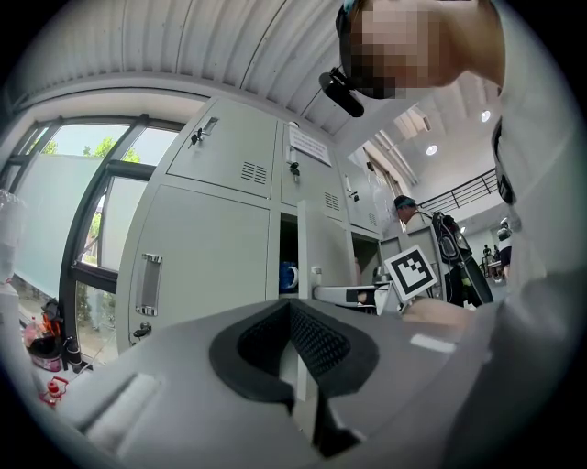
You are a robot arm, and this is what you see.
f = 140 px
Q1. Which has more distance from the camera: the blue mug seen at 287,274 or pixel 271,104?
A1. pixel 271,104

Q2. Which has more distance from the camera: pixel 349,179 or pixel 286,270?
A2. pixel 349,179

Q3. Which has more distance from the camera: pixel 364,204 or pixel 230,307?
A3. pixel 364,204

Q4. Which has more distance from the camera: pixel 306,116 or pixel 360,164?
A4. pixel 360,164

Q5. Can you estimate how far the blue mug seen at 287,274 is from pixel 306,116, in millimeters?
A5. 1806

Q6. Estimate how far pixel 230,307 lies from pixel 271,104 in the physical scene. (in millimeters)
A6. 1764

